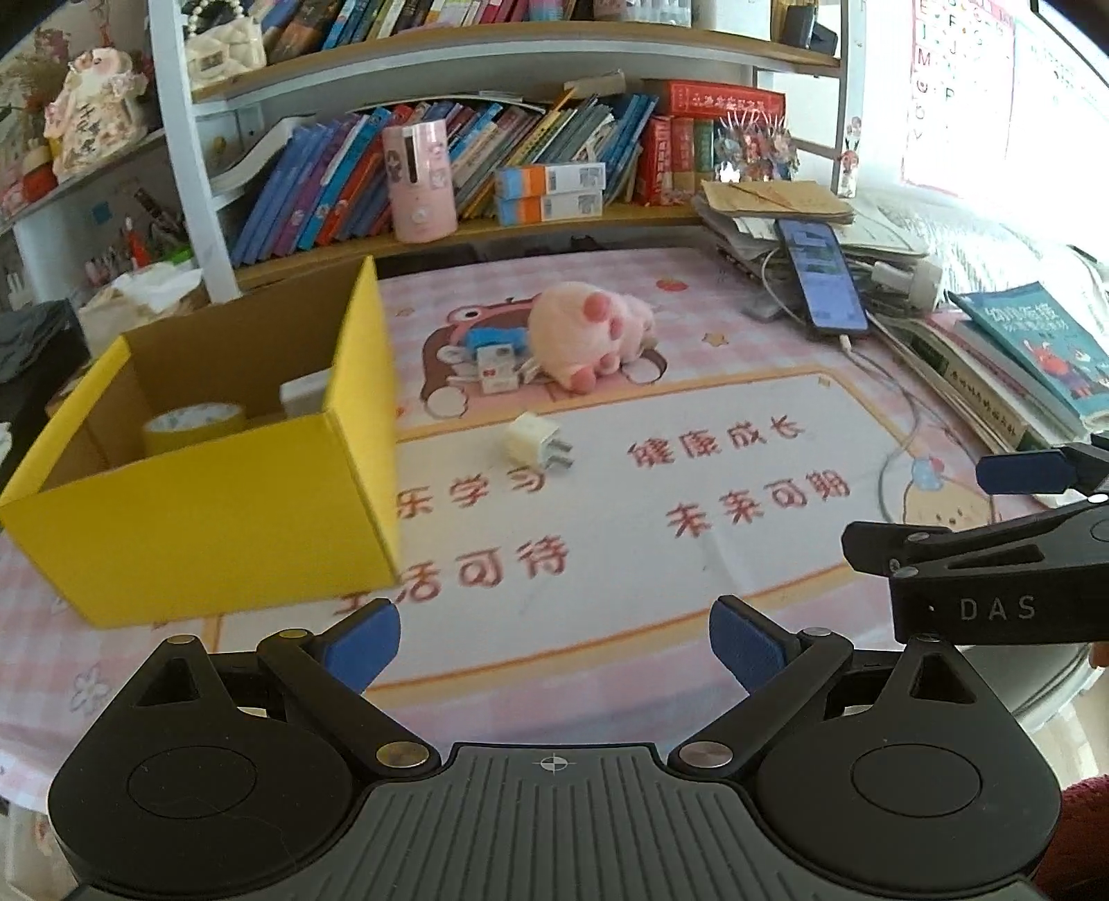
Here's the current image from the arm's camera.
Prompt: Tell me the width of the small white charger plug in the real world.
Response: 46 mm.

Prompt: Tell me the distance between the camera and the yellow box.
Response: 203 mm.

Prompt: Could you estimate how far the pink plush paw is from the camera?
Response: 357 mm.

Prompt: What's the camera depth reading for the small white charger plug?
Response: 321 mm.

